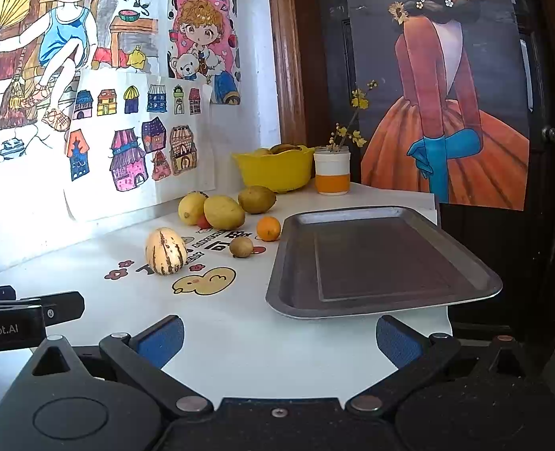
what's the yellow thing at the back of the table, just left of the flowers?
a yellow bowl
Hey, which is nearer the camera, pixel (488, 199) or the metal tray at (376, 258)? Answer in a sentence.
Of pixel (488, 199) and the metal tray at (376, 258), the one in front from the camera's view is the metal tray at (376, 258).
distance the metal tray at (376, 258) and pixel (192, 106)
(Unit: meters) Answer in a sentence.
The Euclidean distance from the metal tray at (376, 258) to pixel (192, 106) measures 0.511 m.
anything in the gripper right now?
no, it's empty
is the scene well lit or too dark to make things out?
well lit
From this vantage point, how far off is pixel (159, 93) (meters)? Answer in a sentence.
In this image, the depth of pixel (159, 93) is roughly 0.517 m.
